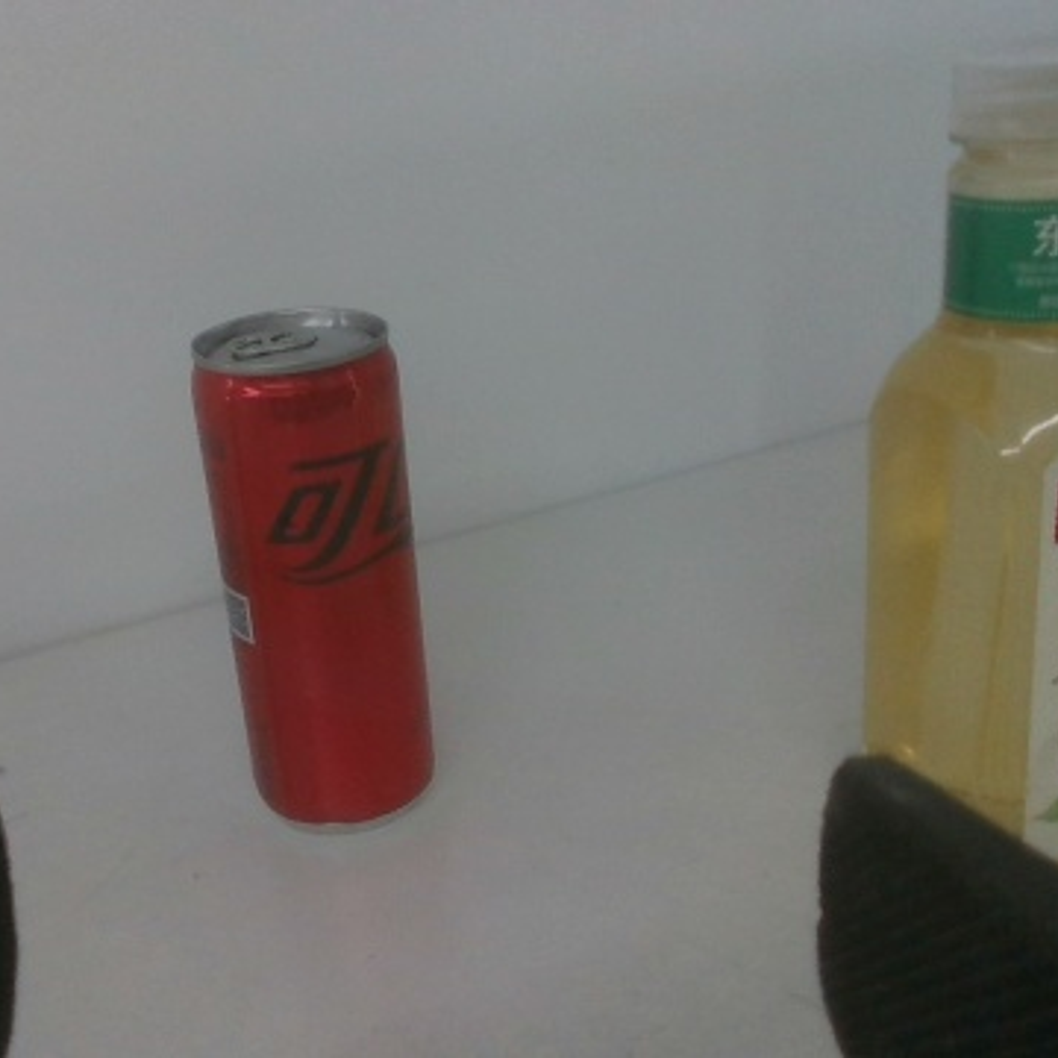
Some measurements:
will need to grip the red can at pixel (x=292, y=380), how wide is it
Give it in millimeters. 54 mm wide.
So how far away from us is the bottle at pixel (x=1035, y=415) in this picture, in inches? Maybe 12 in.
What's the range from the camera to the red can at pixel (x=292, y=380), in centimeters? Estimated at 34 cm.
